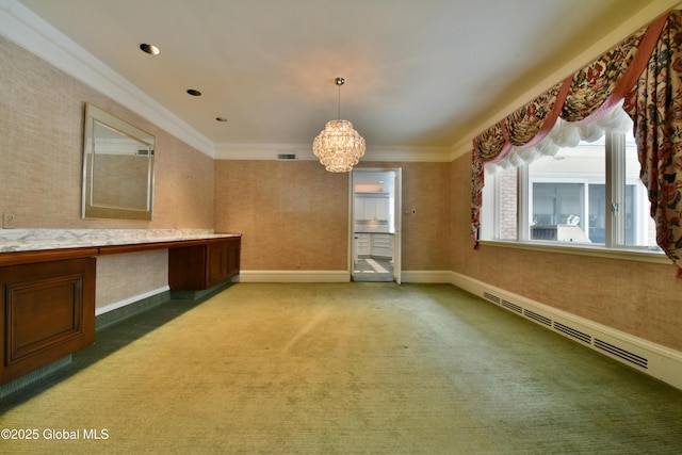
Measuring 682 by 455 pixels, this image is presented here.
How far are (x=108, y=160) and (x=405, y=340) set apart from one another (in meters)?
3.38

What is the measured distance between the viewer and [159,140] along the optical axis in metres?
3.16

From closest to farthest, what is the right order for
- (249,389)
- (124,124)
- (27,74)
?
(249,389) < (27,74) < (124,124)

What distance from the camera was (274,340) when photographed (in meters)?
2.18

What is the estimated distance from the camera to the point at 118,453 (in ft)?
3.53

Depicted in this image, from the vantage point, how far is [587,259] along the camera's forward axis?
85.0 inches

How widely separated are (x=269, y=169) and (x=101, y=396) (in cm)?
376

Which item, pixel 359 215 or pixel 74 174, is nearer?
pixel 74 174

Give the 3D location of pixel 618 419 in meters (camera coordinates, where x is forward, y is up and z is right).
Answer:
(1.30, -1.03, 1.49)

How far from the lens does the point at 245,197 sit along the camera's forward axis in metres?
4.55

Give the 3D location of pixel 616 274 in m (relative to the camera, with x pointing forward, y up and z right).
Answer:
(1.94, -0.37, 2.20)

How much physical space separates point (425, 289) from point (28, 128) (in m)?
4.72

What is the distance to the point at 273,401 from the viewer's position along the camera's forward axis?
141cm

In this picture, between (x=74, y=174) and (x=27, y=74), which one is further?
(x=74, y=174)

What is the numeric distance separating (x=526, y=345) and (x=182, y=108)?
4580 millimetres

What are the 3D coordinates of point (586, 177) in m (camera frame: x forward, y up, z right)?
(2.36, 0.49, 2.39)

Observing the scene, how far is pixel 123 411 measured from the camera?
131cm

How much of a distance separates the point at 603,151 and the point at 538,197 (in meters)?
0.78

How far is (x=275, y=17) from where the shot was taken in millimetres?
1758

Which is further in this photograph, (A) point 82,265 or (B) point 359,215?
(B) point 359,215

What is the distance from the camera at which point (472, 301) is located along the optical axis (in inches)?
134

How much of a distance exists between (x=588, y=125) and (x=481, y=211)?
1630 mm

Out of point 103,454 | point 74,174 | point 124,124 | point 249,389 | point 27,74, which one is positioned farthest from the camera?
point 124,124
